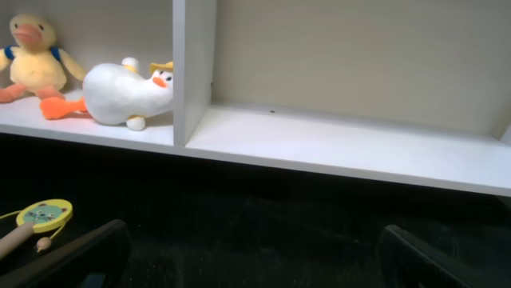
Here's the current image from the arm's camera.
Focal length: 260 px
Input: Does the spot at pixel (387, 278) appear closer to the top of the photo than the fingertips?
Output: No.
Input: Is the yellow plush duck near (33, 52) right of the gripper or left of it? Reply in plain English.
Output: I'm going with left.
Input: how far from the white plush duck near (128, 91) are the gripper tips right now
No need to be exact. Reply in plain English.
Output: The fingertips are 29 centimeters from the white plush duck near (128, 91).
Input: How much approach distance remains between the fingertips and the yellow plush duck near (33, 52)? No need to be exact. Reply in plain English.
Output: Something like 31 centimeters.
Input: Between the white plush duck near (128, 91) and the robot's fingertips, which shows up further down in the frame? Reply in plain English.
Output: In the frame, the robot's fingertips appear further down.
